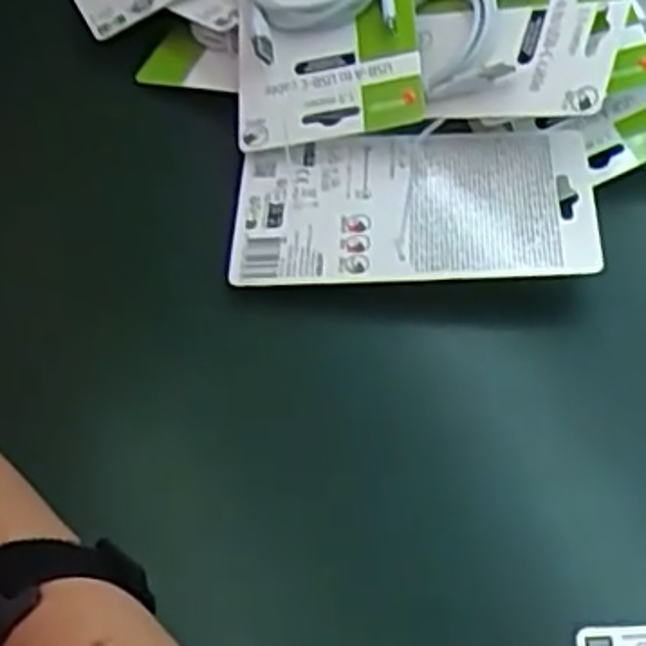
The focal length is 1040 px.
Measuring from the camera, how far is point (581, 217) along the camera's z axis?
522 millimetres

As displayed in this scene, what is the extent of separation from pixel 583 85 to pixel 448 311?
129 millimetres

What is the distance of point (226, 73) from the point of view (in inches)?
23.07

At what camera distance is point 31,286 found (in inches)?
21.58

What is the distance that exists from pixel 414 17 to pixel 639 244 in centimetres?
17.8

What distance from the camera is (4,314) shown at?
0.55 metres

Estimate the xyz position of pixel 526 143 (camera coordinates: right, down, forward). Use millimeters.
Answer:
(111, -98, 561)

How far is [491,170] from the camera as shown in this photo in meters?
0.54

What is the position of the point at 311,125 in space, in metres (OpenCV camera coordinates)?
(-0.006, -0.104, 0.547)

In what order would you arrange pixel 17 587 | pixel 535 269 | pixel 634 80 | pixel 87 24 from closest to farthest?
pixel 17 587, pixel 535 269, pixel 634 80, pixel 87 24

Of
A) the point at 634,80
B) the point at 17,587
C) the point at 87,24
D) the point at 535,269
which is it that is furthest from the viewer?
the point at 87,24

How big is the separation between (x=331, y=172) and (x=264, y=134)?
4.1 centimetres

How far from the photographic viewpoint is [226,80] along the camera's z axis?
584 mm

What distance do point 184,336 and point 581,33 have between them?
25.5cm

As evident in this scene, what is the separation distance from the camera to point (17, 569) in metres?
0.33

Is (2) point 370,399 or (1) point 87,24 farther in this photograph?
(1) point 87,24

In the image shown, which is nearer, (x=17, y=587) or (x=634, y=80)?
(x=17, y=587)

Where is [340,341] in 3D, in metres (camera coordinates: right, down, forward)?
(0.009, 0.010, 0.529)

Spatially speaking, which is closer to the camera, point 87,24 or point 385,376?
point 385,376

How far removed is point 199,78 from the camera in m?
0.59

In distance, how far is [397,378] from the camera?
0.53 meters

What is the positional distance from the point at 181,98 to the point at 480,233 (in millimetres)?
196

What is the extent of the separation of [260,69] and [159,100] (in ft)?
0.22
